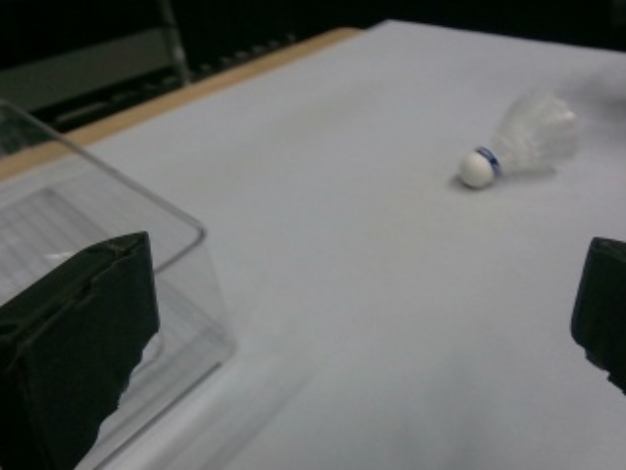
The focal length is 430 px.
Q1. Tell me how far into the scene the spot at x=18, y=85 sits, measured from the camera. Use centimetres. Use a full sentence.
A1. From the lens, the spot at x=18, y=85 is about 140 centimetres away.

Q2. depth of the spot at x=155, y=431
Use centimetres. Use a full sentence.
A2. Looking through the camera, the spot at x=155, y=431 is about 19 centimetres away.

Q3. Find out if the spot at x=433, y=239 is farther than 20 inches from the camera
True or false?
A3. False

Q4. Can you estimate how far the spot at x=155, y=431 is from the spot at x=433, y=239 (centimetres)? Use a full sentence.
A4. The estimated distance from the spot at x=155, y=431 to the spot at x=433, y=239 is 19 centimetres.

